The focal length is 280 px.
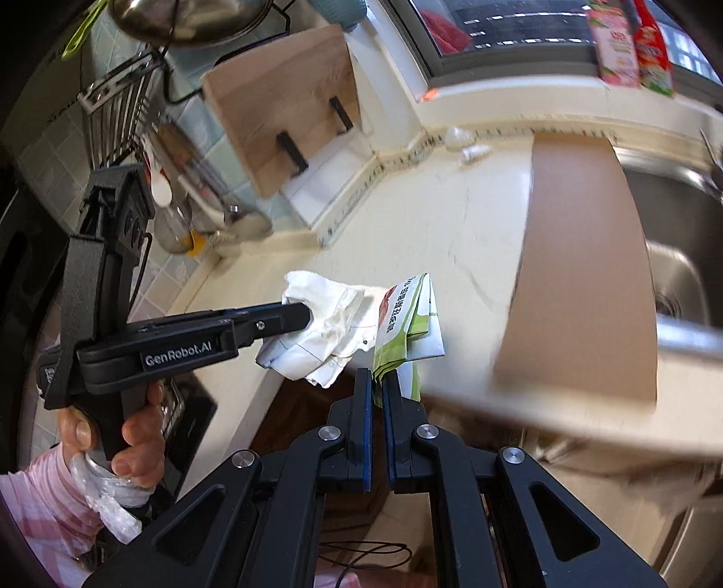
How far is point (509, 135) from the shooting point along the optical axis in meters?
0.45

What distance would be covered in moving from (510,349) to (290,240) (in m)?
0.45

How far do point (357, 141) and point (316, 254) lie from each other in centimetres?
29.8

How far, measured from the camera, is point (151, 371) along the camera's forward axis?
3.93 inches

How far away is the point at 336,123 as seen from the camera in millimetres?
464

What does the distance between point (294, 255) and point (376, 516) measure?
3.209 feet

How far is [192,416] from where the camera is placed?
41.2 centimetres

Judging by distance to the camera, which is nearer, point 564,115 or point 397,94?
point 564,115

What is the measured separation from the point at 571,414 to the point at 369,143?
642 millimetres

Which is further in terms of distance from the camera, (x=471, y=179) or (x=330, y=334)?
(x=471, y=179)

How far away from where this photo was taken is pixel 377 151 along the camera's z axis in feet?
1.89

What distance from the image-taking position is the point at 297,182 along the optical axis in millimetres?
464

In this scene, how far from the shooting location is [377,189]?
533 millimetres

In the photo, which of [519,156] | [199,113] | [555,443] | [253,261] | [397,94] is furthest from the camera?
[253,261]

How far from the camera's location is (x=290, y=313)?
0.19 metres

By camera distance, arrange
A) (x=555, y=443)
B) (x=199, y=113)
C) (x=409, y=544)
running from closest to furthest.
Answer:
(x=555, y=443) < (x=199, y=113) < (x=409, y=544)

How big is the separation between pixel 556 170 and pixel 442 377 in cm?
36.0

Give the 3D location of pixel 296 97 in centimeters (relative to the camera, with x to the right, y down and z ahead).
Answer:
(-12.0, -35.6, 35.3)

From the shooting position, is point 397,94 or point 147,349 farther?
point 397,94

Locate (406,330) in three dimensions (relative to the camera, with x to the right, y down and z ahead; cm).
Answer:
(1.5, 0.6, 11.0)

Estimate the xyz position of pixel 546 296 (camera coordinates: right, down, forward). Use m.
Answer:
(0.173, -0.018, 0.237)

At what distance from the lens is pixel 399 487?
0.218 ft

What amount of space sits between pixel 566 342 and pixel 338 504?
0.76m
